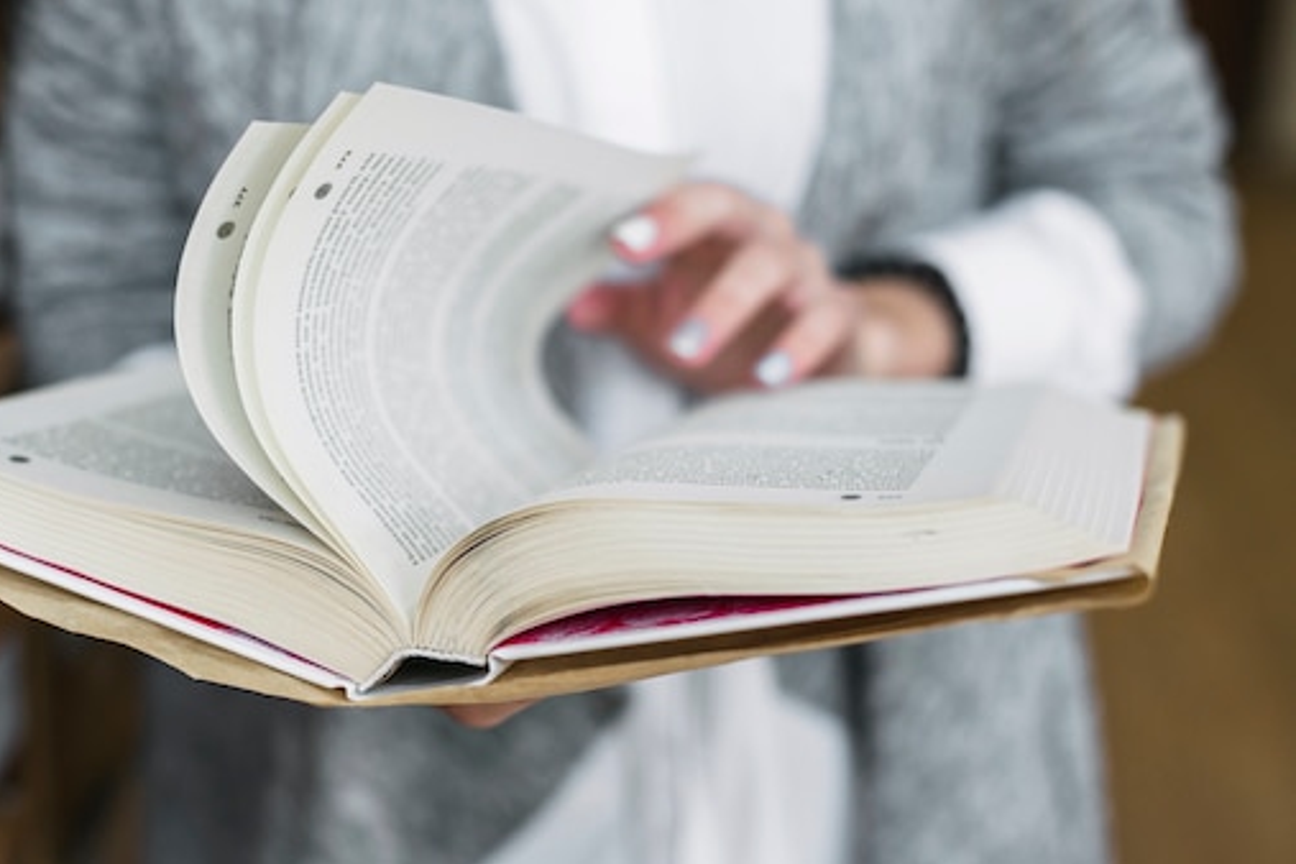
depth from camera for the book page at pixel (811,504)
Answer in a sentence.
=> From the lens, the book page at pixel (811,504) is about 0.751 m away.
please estimate depth for the white page at pixel (433,318)
Answer in a sentence.
=> The scene depth at the white page at pixel (433,318) is 0.851 m.
Give me the range from the camera to point (26,39). Answer in a sentence.
=> In camera coordinates, point (26,39) has a depth of 1.076 m.
How far back from the lens is point (1118,111)? Answer in a sentence.
=> Seen from the camera, point (1118,111) lies at a depth of 1.139 m.
what is distance of point (632,88) to the camera
Answer in a sentence.
=> Measured from the camera, point (632,88) is 1.001 m away.
What distance is point (1156,221) from the camera at? Answer in a sentence.
=> The picture puts point (1156,221) at a depth of 1.131 m.
